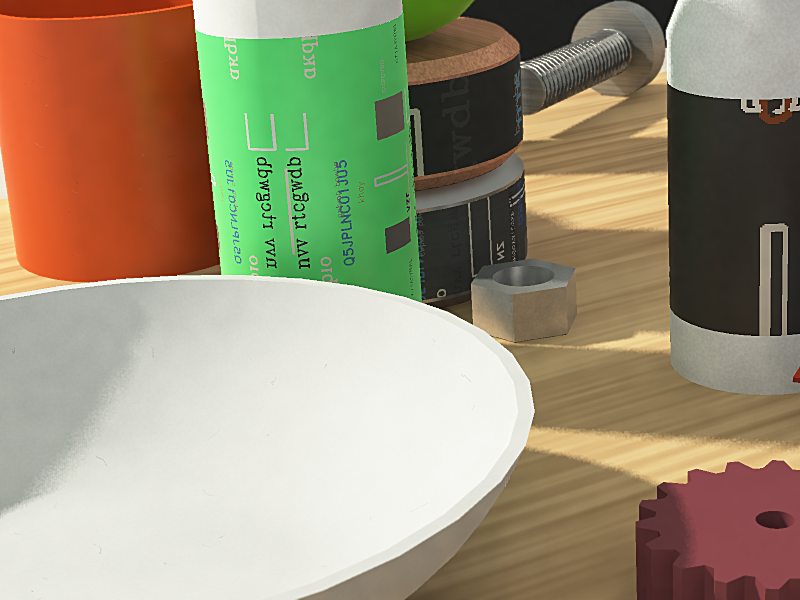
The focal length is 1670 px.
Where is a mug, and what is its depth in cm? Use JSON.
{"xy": [105, 139], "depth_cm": 49.3}
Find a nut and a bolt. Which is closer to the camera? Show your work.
Nut: at (524, 300), depth ≈ 43.6 cm
Bolt: at (597, 58), depth ≈ 66.2 cm
Comparison: 43.6 < 66.2
Closer to the camera: nut
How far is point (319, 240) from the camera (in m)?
0.391
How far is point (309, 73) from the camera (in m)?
0.378
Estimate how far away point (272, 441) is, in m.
0.366
